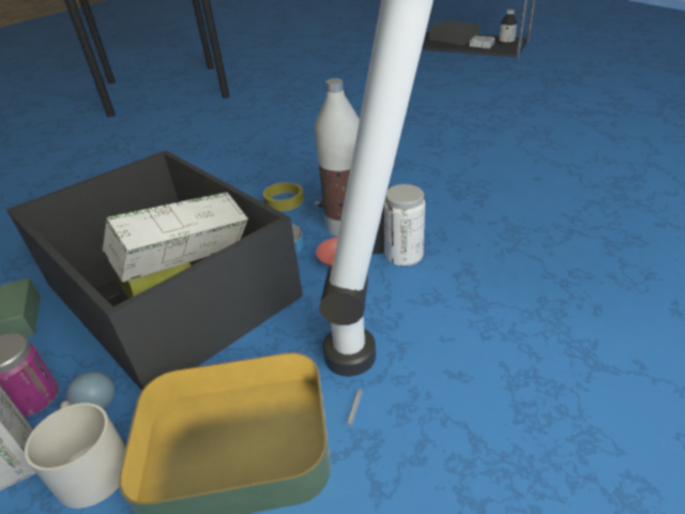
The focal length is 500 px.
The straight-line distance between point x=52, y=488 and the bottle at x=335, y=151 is 66.1cm.
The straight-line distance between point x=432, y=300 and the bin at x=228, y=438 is 40.6cm.
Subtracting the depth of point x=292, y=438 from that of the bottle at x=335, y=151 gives 26.0cm.
